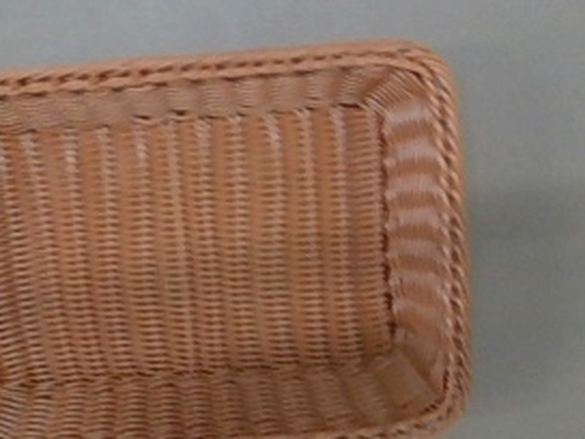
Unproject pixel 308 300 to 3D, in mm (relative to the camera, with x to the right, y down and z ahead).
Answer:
(10, 54, 558)

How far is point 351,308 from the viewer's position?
562 millimetres

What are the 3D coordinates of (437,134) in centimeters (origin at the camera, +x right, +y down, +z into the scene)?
(8.3, -4.9, 49.3)

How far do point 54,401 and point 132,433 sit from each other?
2.56 inches

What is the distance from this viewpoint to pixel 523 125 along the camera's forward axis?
21.86 inches

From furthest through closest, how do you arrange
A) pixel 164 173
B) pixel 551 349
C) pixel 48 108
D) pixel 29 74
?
pixel 551 349 → pixel 164 173 → pixel 48 108 → pixel 29 74

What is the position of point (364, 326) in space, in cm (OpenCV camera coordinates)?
(4.7, 7.1, 56.4)

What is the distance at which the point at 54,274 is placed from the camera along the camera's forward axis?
0.541 m

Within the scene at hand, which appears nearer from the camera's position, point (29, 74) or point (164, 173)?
point (29, 74)

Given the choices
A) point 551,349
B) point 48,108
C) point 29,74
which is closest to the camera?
point 29,74

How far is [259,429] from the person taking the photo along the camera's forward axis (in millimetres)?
508

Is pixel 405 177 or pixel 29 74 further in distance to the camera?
pixel 405 177

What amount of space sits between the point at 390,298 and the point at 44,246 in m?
0.232

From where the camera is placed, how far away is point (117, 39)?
1.722 ft

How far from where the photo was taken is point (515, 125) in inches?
21.83

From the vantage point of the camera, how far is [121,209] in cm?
53.8

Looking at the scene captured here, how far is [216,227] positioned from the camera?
546mm

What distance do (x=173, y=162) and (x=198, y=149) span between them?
0.019 metres

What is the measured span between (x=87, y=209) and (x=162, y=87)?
0.102m

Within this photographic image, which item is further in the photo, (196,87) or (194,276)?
(194,276)

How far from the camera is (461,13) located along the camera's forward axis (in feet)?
1.772

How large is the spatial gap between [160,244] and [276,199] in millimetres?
82

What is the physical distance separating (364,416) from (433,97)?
0.643 ft
